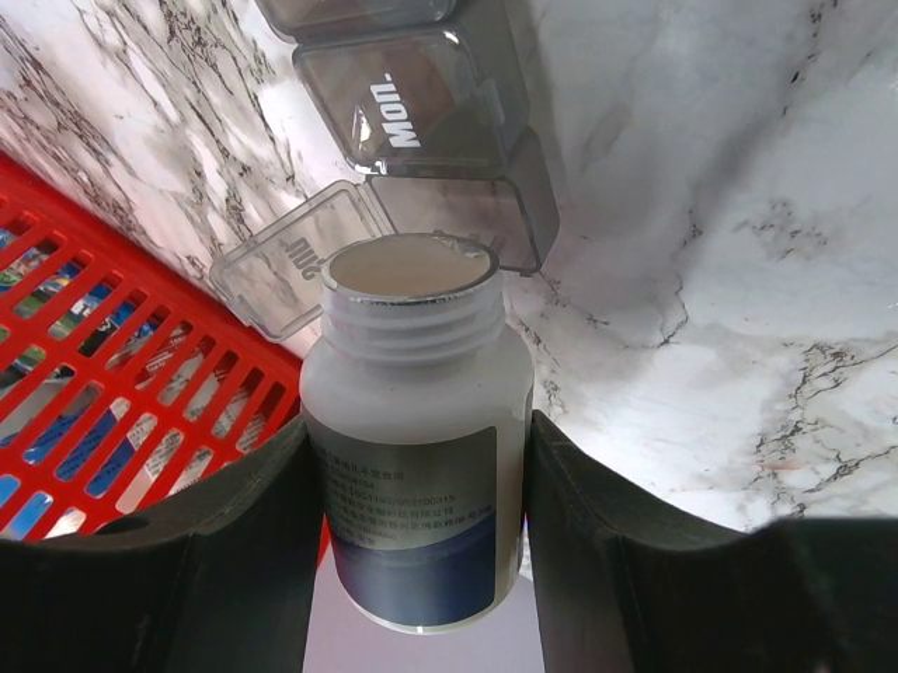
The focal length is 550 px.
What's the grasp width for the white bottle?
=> Around 0.044 metres across.
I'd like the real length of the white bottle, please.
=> Probably 0.092 metres.
